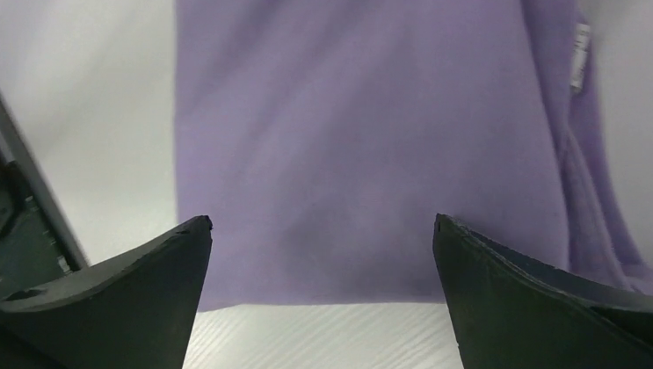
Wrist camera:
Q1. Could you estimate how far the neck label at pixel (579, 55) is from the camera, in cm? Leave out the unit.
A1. 16.1

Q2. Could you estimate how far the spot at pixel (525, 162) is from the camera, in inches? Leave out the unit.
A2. 6.4

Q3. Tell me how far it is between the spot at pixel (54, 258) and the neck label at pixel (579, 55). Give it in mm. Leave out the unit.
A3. 407

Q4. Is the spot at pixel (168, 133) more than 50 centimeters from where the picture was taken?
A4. Nope.

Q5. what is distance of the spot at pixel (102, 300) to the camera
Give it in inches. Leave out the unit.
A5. 3.0

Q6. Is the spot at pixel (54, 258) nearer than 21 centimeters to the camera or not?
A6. Nope.

